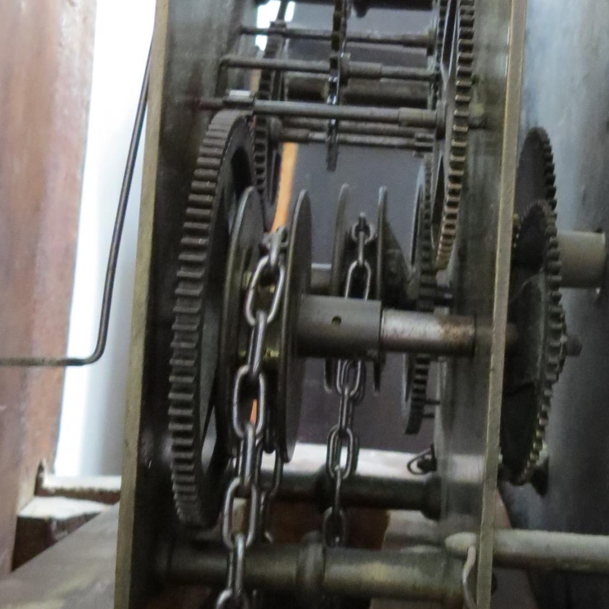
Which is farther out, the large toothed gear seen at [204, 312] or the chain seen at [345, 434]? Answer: The chain.
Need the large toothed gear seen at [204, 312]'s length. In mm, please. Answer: 73 mm.
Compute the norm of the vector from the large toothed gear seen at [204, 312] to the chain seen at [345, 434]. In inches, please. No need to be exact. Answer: 2 in.
